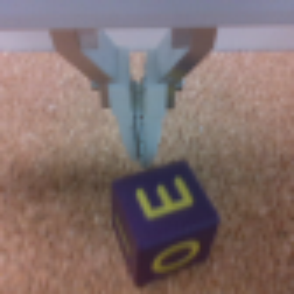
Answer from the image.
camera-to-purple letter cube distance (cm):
14.3
